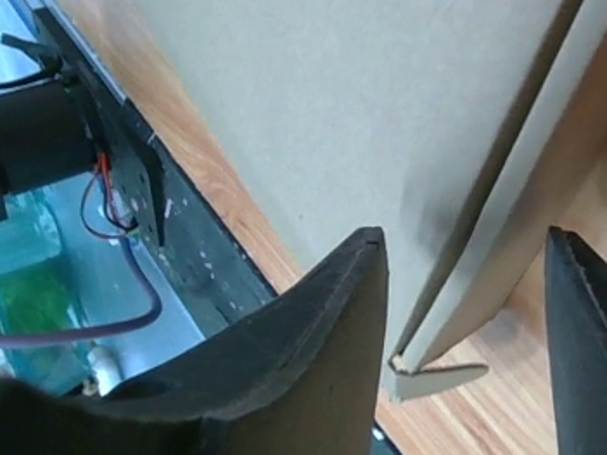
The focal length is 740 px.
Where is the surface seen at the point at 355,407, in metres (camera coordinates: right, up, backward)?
(0.008, -0.026, -0.110)

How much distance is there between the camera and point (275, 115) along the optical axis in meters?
0.20

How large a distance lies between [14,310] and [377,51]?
876mm

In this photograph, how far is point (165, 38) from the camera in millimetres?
256

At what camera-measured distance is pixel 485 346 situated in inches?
8.43

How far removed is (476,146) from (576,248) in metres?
0.03

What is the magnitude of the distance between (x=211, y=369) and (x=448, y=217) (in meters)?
0.07

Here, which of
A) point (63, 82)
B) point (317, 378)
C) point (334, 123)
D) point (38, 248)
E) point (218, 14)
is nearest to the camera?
point (317, 378)

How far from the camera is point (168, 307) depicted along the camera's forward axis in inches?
21.85

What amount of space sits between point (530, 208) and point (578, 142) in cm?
1.7

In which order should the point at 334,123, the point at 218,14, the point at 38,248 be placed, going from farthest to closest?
the point at 38,248 > the point at 218,14 > the point at 334,123

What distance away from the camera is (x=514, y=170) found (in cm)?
12.5

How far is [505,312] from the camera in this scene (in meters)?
0.20

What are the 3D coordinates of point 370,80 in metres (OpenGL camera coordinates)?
(0.014, 0.030, -0.149)

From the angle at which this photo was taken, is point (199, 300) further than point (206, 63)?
Yes

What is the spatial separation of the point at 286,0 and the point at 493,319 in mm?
102

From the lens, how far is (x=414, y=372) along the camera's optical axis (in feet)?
0.61

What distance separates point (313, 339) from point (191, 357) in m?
0.01

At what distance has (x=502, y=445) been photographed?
8.94 inches

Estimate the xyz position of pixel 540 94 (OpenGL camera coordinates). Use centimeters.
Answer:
(3.7, 2.1, -11.1)

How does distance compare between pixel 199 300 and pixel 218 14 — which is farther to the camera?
pixel 199 300

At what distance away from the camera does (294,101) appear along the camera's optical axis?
0.601 ft

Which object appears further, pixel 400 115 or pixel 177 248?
pixel 177 248
